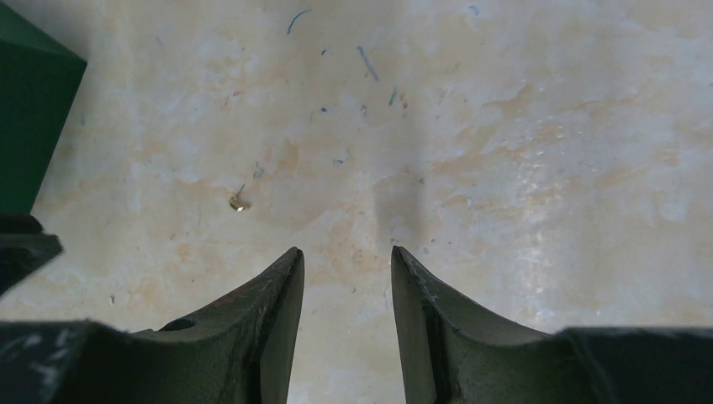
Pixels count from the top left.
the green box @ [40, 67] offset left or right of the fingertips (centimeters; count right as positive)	-21.1
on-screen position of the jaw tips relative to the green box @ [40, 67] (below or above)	below
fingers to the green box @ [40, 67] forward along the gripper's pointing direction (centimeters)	14.9
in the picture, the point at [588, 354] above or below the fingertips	below
